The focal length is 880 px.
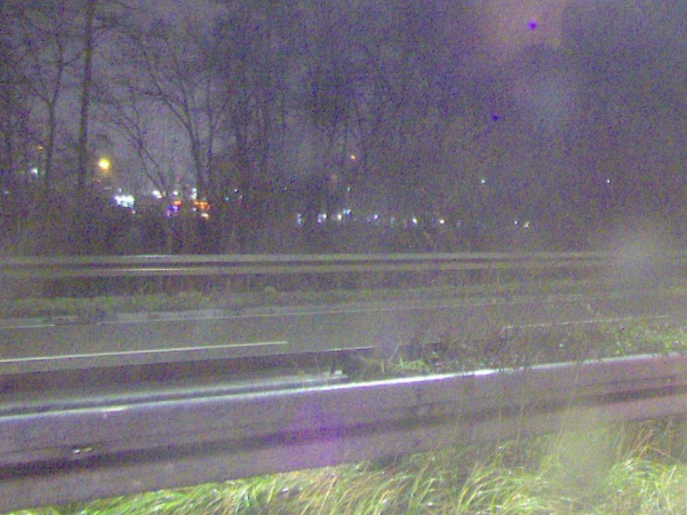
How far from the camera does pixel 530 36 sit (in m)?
51.7

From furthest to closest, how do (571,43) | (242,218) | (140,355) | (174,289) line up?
(571,43) → (242,218) → (174,289) → (140,355)

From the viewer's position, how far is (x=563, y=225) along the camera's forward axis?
965 inches

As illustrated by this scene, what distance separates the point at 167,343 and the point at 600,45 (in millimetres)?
48757

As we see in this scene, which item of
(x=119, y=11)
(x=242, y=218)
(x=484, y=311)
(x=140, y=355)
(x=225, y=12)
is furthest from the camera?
(x=225, y=12)

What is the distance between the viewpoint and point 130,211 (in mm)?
17353

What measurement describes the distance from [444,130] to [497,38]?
33689 millimetres

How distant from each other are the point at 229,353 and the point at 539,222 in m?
14.6

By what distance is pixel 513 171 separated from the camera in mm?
21554

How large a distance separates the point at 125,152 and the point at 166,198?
117 centimetres

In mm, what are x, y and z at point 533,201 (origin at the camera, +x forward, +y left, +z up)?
(22917, -5088, 1455)

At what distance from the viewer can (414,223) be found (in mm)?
21882

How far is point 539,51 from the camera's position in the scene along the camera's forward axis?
5563 centimetres

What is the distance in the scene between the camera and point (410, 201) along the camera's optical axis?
69.6ft

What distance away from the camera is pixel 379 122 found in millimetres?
23401

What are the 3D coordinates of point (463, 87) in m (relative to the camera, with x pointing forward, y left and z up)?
(50.84, -7.14, 9.68)

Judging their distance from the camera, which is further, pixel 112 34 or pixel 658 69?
pixel 112 34

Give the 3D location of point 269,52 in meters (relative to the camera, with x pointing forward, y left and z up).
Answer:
(41.01, 3.33, 9.16)

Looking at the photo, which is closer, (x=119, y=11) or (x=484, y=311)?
(x=484, y=311)

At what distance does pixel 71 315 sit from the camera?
12.6 meters

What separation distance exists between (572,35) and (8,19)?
32.4m

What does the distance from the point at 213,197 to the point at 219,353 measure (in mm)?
10003

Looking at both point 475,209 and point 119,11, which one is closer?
point 475,209
